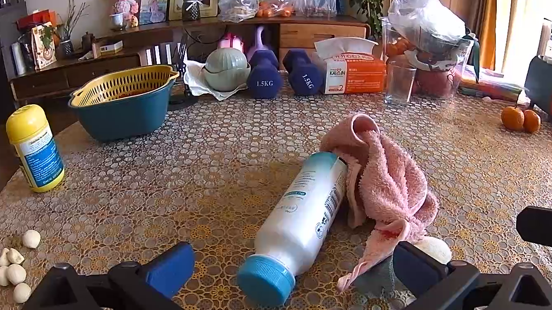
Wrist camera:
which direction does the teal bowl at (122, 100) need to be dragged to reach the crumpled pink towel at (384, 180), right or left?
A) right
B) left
A
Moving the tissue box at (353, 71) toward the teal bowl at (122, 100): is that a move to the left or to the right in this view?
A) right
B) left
B
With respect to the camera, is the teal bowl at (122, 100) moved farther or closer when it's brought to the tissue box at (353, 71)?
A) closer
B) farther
B
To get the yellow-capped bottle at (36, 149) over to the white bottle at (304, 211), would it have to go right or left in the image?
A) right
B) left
A
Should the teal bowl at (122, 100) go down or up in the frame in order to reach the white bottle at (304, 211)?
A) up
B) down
B
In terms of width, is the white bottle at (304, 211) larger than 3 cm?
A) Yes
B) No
A
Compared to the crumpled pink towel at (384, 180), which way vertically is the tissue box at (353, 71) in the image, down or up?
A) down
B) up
B
